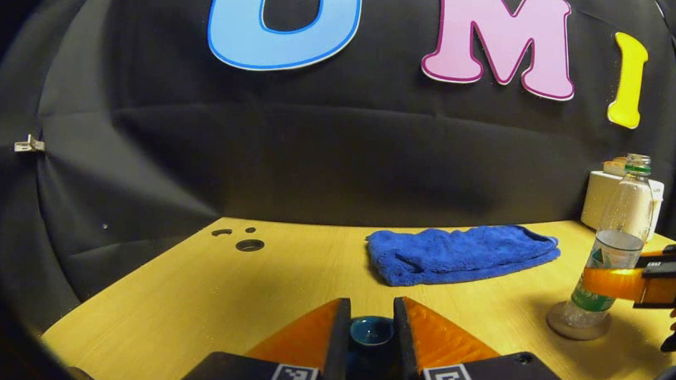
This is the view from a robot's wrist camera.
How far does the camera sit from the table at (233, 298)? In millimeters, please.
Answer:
304 mm.
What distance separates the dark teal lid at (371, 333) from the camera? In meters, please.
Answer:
That's 0.122 m.
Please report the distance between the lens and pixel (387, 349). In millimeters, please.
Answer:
Roughly 109 mm.
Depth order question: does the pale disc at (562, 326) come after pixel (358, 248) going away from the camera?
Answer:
No
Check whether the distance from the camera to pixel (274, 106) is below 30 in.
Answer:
Yes
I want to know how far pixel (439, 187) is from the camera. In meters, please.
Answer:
Estimated at 0.490 m.
